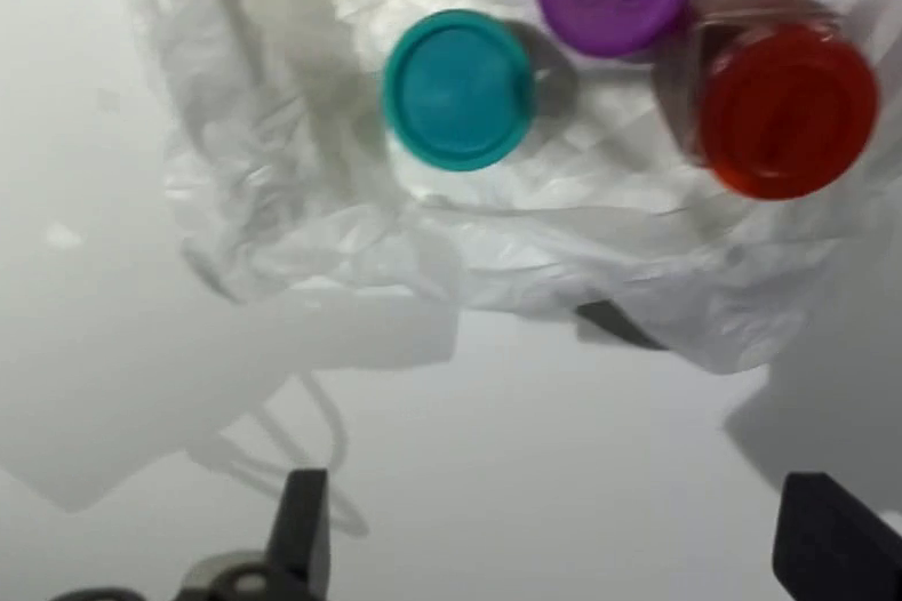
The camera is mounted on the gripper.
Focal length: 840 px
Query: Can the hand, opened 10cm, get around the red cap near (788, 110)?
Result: Yes.
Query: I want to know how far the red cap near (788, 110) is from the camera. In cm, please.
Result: 22.8cm.
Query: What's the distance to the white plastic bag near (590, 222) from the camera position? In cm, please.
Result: 32.2cm.
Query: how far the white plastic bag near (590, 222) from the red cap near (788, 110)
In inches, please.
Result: 3.9in.
